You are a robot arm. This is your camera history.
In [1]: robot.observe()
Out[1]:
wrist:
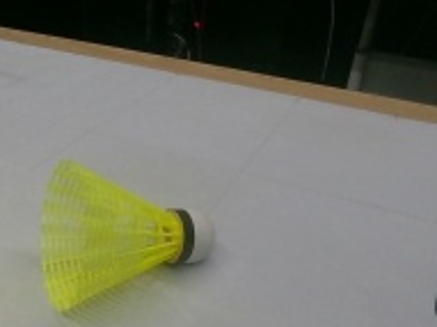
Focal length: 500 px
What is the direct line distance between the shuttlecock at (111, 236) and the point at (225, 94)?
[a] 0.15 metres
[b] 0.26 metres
b
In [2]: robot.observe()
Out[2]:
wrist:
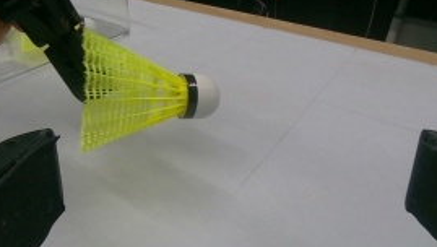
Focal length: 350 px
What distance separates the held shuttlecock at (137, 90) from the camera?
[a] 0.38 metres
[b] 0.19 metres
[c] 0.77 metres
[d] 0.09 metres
b
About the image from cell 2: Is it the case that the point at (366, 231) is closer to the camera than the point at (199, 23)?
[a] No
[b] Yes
b
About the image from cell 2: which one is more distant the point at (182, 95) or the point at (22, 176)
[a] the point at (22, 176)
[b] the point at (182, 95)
b
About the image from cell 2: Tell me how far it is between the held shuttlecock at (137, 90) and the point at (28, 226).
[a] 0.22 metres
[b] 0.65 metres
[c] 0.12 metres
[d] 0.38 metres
c
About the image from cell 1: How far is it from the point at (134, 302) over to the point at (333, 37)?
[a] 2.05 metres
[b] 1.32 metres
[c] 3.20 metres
b
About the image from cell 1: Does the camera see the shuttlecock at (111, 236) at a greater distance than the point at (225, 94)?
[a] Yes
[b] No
b
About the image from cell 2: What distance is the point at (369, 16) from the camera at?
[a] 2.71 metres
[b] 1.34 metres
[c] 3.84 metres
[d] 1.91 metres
b
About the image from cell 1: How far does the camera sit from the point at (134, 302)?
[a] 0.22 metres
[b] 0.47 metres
a
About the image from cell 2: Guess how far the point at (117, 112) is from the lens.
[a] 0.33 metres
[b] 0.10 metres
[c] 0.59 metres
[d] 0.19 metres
d
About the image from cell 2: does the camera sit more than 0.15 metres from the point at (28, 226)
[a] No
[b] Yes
a
